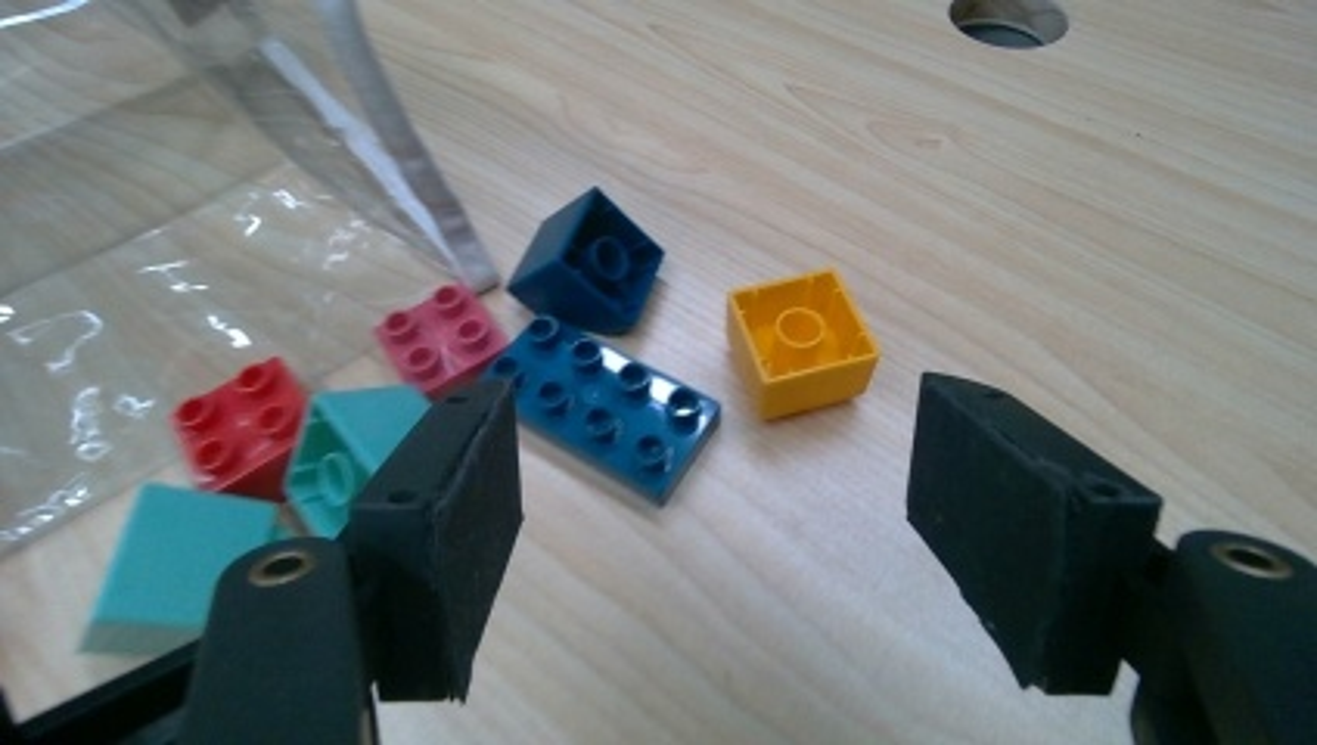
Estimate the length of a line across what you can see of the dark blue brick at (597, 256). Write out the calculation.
Physical size ~ 3.6 cm
Endpoints: (564, 317), (620, 216)
Apparent size = sqrt((620 - 564)**2 + (317 - 216)**2) = 115 px
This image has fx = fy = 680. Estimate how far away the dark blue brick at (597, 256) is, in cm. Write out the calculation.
Depth = focal length * physical size / apparent size = 680 * 3.6 / 115 = 21.3 cm
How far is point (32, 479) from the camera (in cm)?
19.2
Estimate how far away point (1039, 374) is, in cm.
19.5
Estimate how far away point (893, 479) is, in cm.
17.9
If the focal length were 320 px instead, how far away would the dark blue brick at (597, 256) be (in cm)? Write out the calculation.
Depth = focal length * physical size / apparent size = 320 * 3.6 / 115 = 10.0 cm
